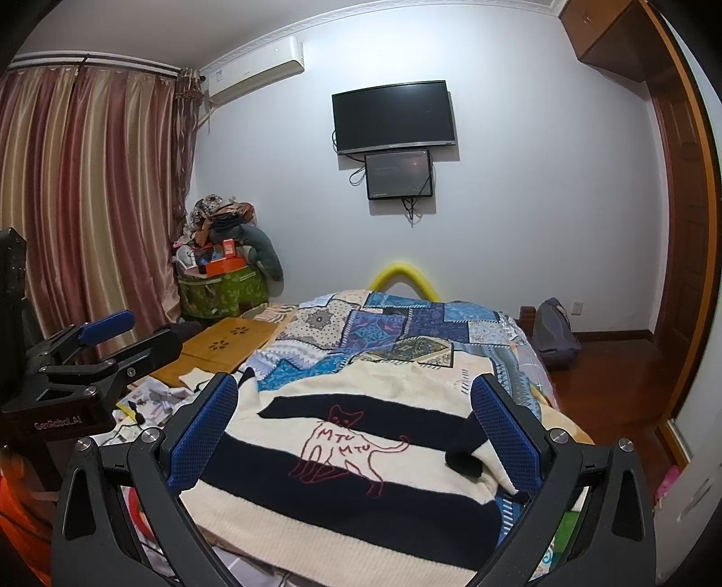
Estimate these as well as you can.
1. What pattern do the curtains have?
The curtains have vertical stripes in reddish and golden-beige tones.
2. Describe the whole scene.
A bedroom is seen from behind a pair of gripper fingers with blue pads, with a knitted sweater spread out on a bed with a patchwork cover. Two dark screens hang on the white wall beyond, with curtains and a heap of belongings to the left. A wooden door and a dark reddish floor are on the right.
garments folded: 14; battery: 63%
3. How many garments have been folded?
14 garments
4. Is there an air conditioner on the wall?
Yes, at the upper left.
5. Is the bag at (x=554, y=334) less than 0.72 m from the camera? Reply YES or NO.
NO
